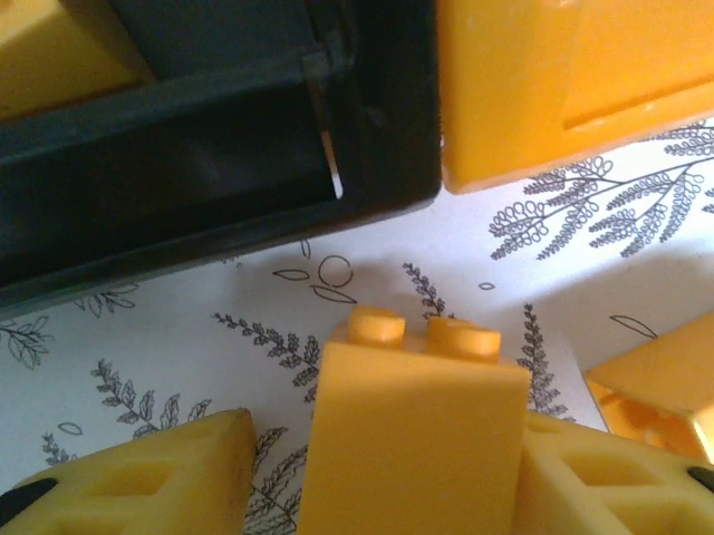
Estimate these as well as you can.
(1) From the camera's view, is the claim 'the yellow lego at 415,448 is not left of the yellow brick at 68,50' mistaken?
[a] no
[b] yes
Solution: a
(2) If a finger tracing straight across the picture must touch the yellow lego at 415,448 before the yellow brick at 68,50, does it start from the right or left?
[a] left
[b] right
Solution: b
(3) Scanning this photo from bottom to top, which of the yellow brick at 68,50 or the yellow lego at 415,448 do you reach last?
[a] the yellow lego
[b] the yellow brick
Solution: b
